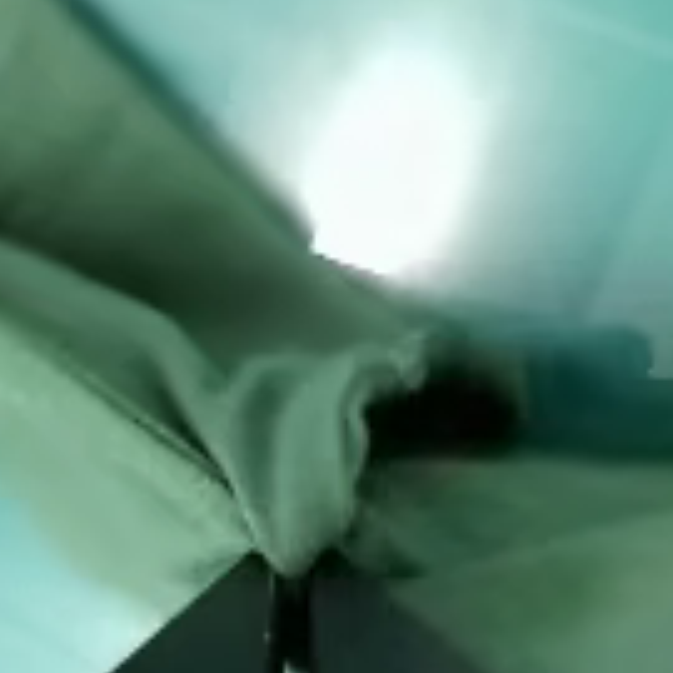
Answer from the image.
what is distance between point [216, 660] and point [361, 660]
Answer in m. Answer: 0.017 metres
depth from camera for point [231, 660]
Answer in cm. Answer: 12.2 centimetres
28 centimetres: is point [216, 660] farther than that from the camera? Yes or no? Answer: No
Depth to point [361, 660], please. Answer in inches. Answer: 5.0 inches
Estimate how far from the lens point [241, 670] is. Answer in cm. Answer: 12.0 centimetres
